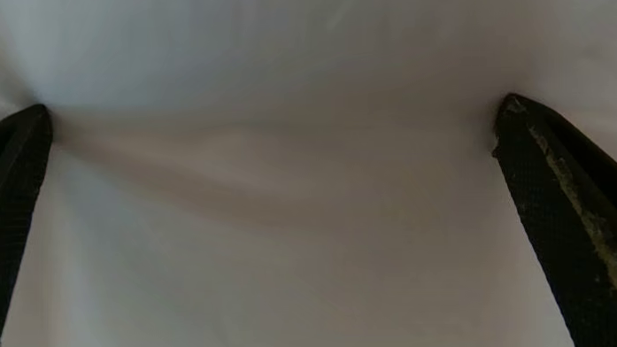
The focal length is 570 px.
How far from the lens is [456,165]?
15.1 centimetres

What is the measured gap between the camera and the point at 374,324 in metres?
0.169

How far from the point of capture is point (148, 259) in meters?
0.165

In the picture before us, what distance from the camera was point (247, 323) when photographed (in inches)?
6.70

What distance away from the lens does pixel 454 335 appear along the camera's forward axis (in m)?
0.172

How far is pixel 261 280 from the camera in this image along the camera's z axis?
0.542 ft

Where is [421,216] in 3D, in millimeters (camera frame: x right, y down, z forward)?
(28, 11, 153)

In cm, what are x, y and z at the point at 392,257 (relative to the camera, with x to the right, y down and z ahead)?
(2.2, 2.2, 15.9)

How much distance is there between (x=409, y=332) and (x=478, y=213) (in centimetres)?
4.2

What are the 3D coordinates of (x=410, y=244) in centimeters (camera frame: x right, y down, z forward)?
(2.6, 1.9, 15.7)

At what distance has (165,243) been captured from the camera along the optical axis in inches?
6.49

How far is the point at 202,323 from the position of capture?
170 millimetres

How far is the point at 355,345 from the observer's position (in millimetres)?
173
